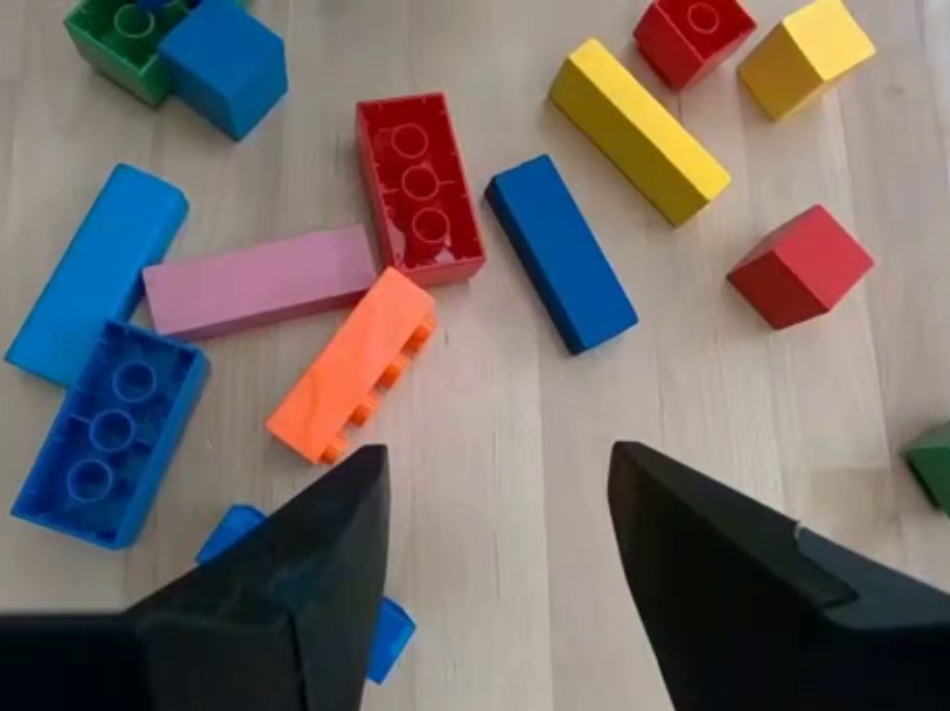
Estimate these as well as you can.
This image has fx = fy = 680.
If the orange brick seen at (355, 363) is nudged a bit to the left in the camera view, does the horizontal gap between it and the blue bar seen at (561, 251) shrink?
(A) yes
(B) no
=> B
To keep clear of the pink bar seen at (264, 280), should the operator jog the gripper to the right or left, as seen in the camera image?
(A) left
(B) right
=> B
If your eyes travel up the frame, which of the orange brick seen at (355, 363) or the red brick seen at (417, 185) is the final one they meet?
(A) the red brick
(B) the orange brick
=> A
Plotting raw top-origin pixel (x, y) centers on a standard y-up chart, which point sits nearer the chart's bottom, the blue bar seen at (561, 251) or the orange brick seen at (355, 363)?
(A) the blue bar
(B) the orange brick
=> A
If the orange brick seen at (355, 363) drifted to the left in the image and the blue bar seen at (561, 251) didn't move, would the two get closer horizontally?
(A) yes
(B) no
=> B
